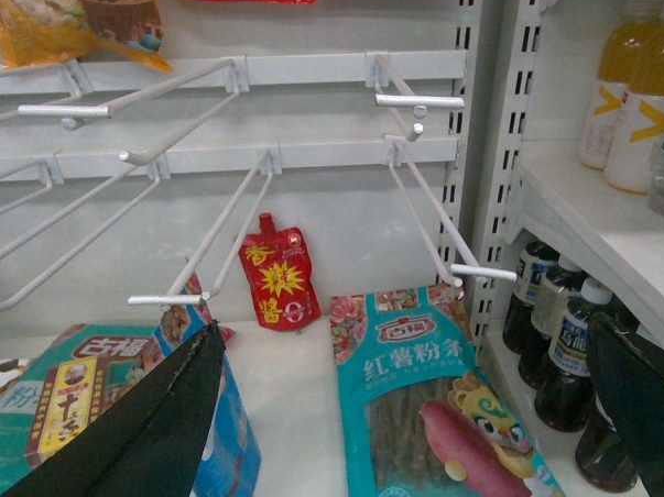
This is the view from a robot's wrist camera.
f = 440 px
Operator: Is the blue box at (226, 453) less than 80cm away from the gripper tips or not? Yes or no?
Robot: Yes.
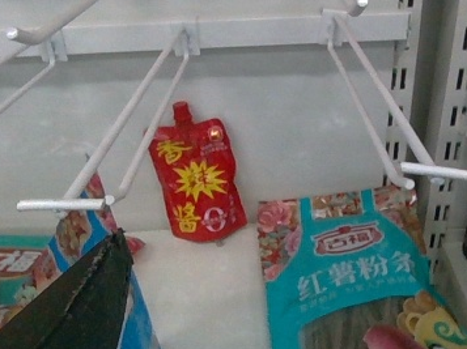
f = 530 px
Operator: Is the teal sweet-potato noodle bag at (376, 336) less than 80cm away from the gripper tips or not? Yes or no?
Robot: Yes.
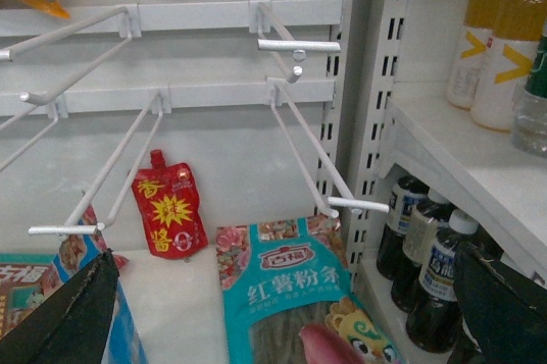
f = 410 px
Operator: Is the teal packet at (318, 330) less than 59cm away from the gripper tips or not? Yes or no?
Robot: Yes.
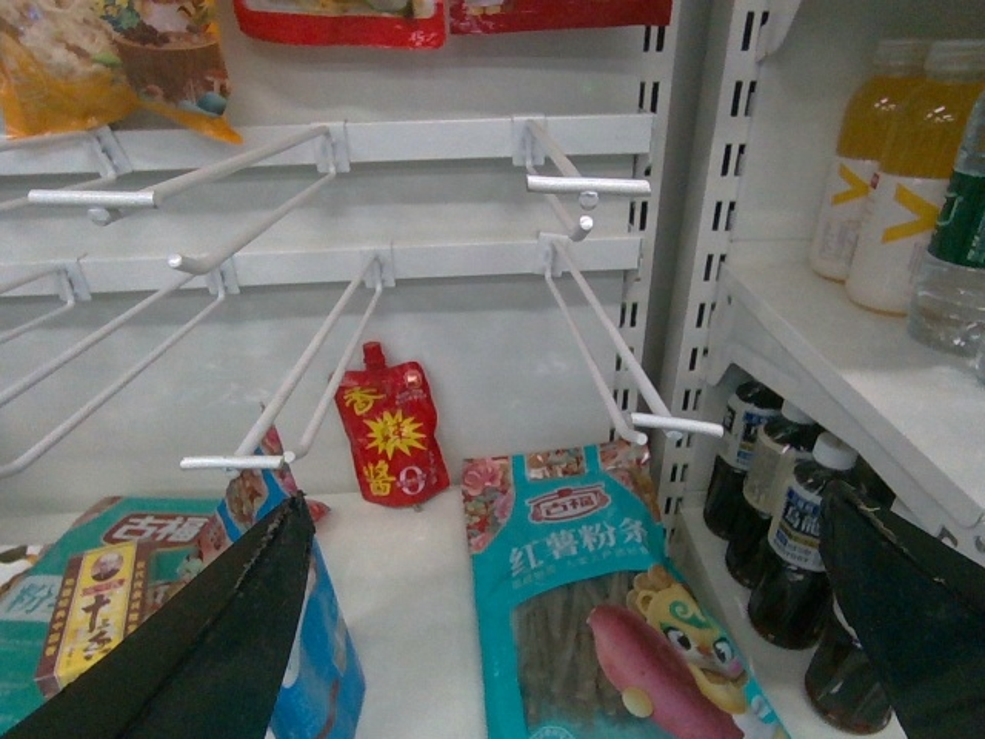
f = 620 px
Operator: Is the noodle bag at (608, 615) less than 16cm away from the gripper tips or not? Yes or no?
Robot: No.
